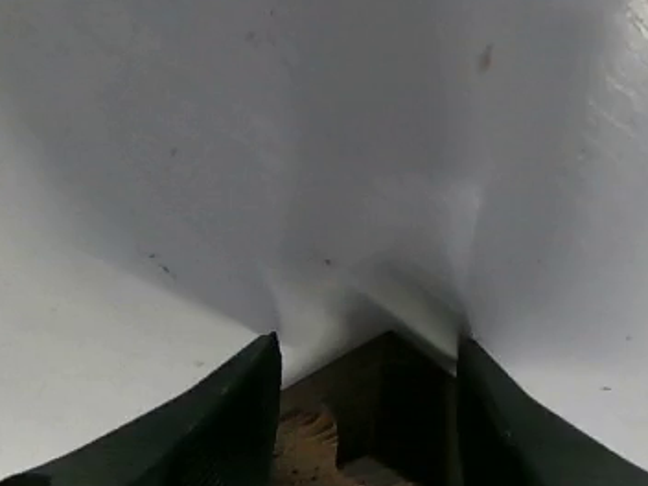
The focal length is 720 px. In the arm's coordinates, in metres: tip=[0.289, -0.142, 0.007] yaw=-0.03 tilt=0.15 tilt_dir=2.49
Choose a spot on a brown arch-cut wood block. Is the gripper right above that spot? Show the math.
Brown arch-cut wood block: at (367, 424)
Where the gripper would land: (366, 349)
Offset right in the image ≈ 0.004 m
Offset up in the image ≈ 0.003 m
Image right, in the arm's axes = (cos(yaw), sin(yaw)) = (cos(-0.03), sin(-0.03)) = (1.000, -0.030)
Image up, in the arm's axes = (-sin(yaw), cos(yaw)) = (0.030, 1.000)
Move = offset right * image right + offset up * image up = 0.004 * (1.000, -0.030) + 0.003 * (0.030, 1.000) = (0.004, 0.003) m
New position = tip + move = (0.289, -0.142) + (0.004, 0.003) = (0.293, -0.139) m
Length of the move = sqrt(0.004^2 + 0.003^2) = 0.005 m
Lined up (within 0.02 m)? 0.005 < 0.02, so yes
